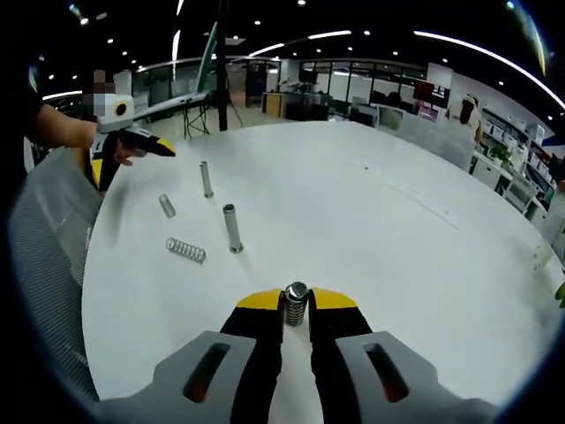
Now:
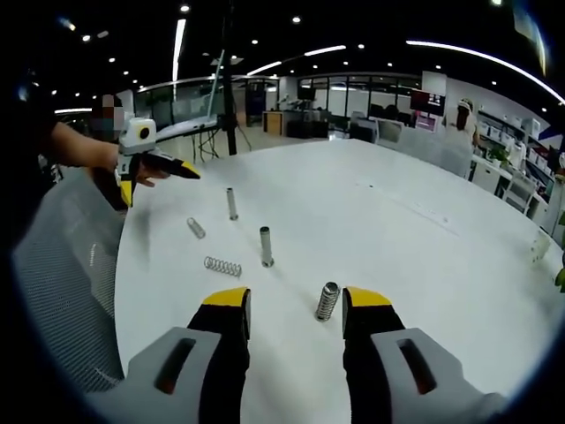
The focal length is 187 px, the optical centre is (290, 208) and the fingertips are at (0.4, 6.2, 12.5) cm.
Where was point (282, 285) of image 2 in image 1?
[249, 276]
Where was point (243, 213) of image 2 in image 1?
[220, 190]
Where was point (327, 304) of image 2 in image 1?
[292, 308]
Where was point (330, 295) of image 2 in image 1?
[294, 300]
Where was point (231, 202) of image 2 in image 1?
[206, 178]
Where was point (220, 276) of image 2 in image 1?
[182, 261]
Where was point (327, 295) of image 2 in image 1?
[291, 300]
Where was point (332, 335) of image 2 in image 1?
[301, 343]
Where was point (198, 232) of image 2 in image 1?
[168, 211]
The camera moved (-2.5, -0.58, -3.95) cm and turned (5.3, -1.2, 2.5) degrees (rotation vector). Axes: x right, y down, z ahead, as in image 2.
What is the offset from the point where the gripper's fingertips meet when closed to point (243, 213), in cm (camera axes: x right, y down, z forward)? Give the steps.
Same point in image 1: (220, 190)
Lens distortion: too large to triangulate
Depth by eye ≈ 34.8 cm
Right of the camera ≈ -8.9 cm
Down from the camera ≈ 0.9 cm
Offset = (right, down, depth) − fingertips = (-8.9, 0.9, 34.8) − (0.4, 6.2, 12.5) = (-9.3, -5.3, 22.3) cm
If I closed now, would that point be between the fingertips? no
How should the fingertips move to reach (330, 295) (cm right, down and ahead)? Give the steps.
Same point in image 1: (294, 300)
Lens distortion: too large to triangulate
Depth by eye ≈ 14.6 cm
Right of the camera ≈ 3.5 cm
Down from the camera ≈ 7.4 cm
Offset = (right, down, depth) − fingertips = (3.5, 7.4, 14.6) − (0.4, 6.2, 12.5) = (3.1, 1.2, 2.1) cm
If I closed now, would that point be between the fingertips? no
